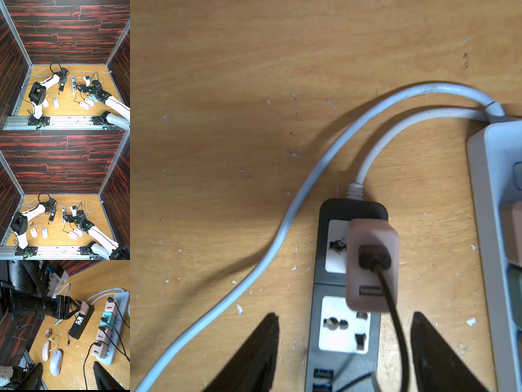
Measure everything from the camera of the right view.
What's the straight-line gap from fingertip to the black power strip at (343, 359)? In centimetres, please. 7.5 centimetres
What's the straight-line gap from fingertip to the pink charger at (372, 302)? In centimetres, please. 2.0 centimetres
